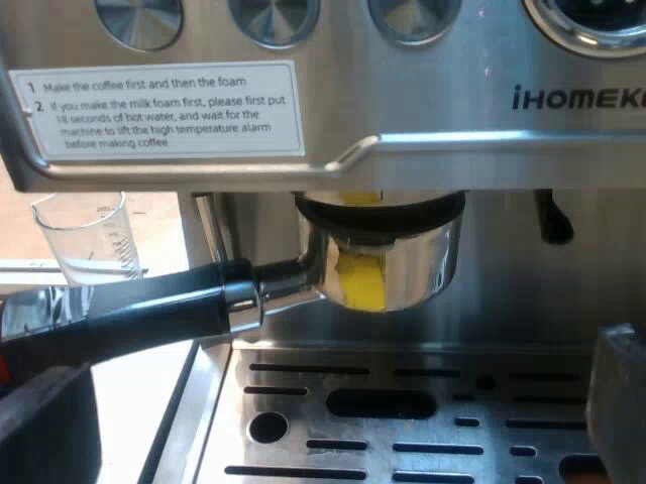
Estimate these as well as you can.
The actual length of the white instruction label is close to seven centimetres.
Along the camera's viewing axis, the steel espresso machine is fifteen centimetres out.
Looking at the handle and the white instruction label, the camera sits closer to the white instruction label.
